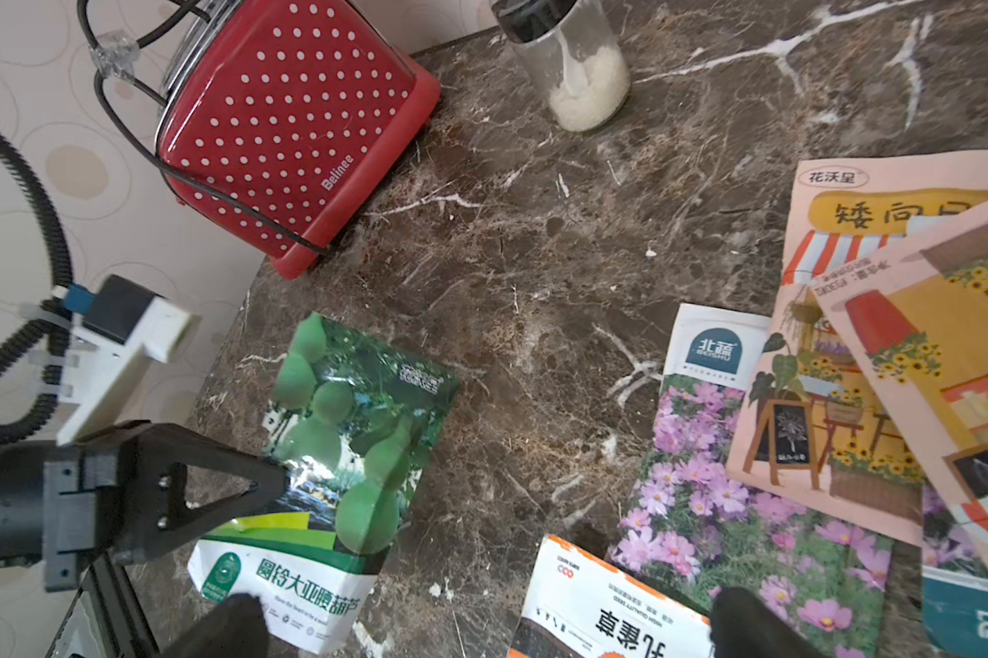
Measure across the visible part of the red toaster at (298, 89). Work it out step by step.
Physical size ≈ 20.7 cm
Opposite edges: (227, 192), (355, 8)
Size in the image = sqrt((355 - 227)^2 + (192 - 8)^2) = 224 px
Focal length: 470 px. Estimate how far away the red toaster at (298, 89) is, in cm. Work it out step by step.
Distance = focal length * physical size / size in the image = 470 * 20.7 / 224 = 43.4 cm
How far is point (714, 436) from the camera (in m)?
0.241
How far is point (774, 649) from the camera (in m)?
0.076
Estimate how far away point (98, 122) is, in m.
0.571
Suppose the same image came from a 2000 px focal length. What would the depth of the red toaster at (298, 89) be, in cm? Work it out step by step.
Distance = focal length * physical size / size in the image = 2000 * 20.7 / 224 = 184.8 cm
